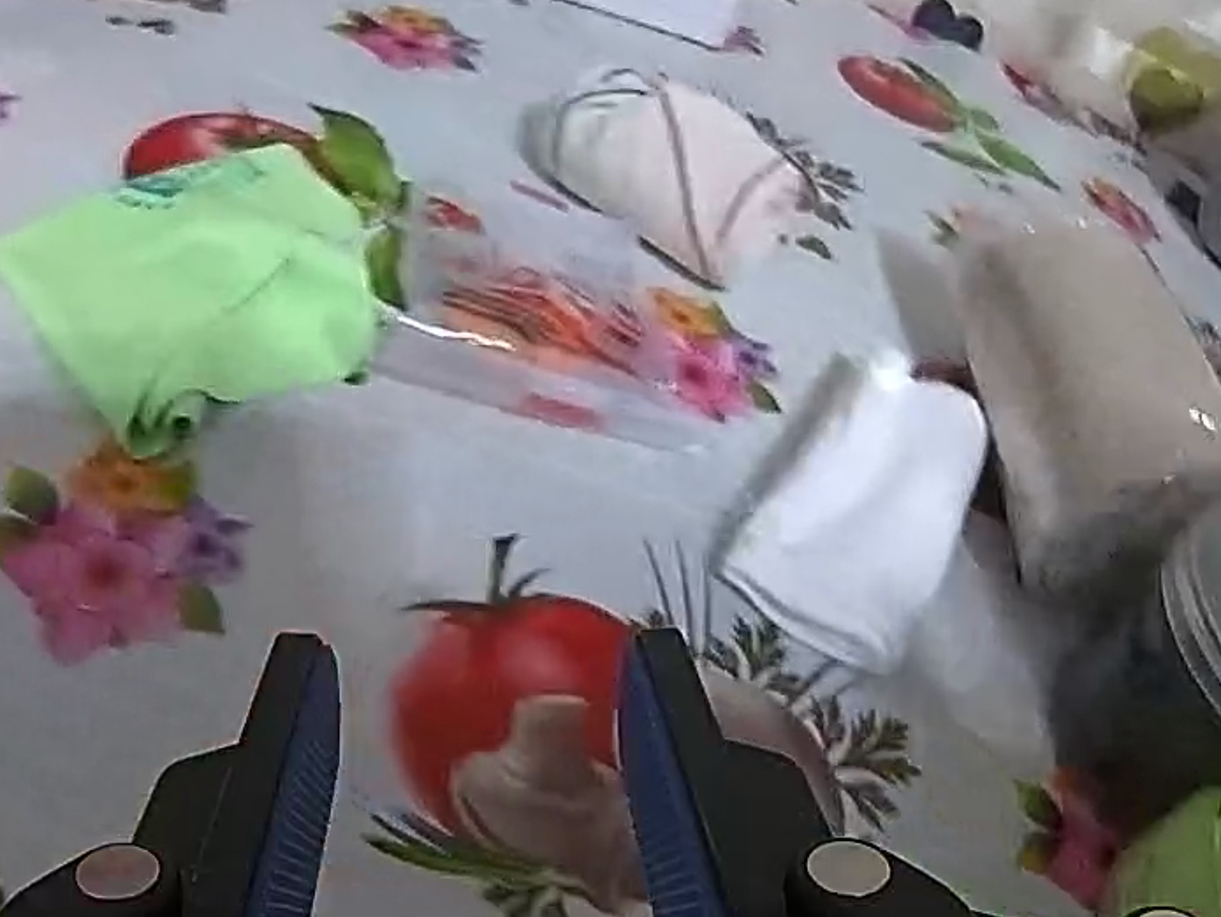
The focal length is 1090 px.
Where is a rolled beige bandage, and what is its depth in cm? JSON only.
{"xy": [676, 159], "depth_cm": 30.6}
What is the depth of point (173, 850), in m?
0.08
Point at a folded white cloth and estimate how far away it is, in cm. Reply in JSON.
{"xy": [857, 511], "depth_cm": 25.3}
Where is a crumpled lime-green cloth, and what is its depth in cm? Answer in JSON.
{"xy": [190, 296], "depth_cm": 25.7}
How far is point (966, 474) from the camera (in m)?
0.27
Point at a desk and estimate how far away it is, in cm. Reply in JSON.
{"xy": [190, 578], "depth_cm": 21.6}
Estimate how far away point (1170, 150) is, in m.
0.57
